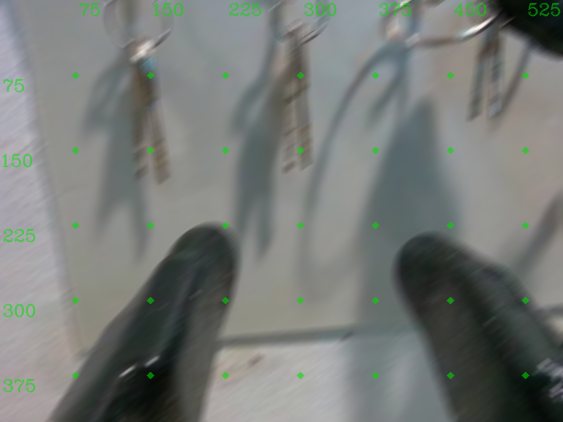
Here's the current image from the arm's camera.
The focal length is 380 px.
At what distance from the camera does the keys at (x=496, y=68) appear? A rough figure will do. Roughly 179 millimetres.
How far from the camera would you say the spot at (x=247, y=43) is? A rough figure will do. Roughly 164 millimetres.
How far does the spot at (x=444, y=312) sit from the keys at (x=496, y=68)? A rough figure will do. Roughly 149 millimetres.
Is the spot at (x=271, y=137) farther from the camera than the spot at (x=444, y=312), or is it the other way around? The spot at (x=271, y=137).
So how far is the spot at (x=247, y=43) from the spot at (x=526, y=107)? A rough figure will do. Roughly 138 millimetres.
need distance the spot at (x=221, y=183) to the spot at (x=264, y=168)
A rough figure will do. Roughly 21 millimetres.
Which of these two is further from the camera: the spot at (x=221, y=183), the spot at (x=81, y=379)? The spot at (x=221, y=183).
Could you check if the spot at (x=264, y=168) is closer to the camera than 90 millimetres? Nope.
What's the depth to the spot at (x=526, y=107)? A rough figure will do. Roughly 185 millimetres.
